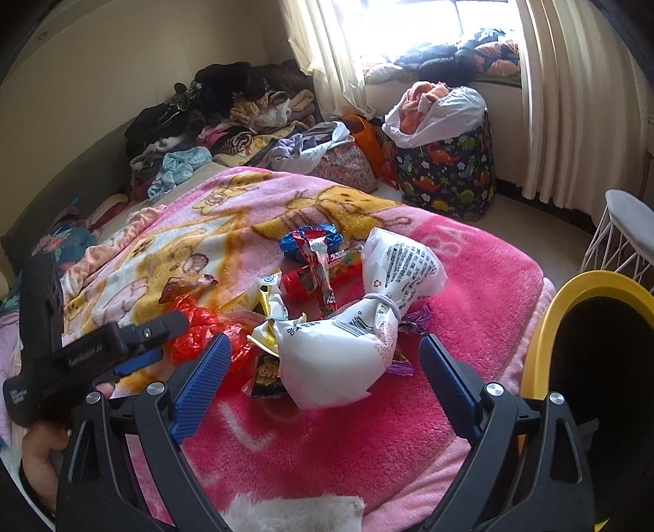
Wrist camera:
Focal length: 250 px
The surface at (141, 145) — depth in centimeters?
120.2 cm from the camera.
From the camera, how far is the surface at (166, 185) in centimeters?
I'd estimate 100.5 cm.
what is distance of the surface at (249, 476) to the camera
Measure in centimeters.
12.8 cm or so.
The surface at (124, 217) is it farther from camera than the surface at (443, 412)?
Yes
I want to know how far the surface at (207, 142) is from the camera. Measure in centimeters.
Somewhere near 136.5 cm.
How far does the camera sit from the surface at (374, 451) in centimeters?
The depth is 13.4 cm.
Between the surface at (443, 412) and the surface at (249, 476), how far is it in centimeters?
About 14.9 cm apart.
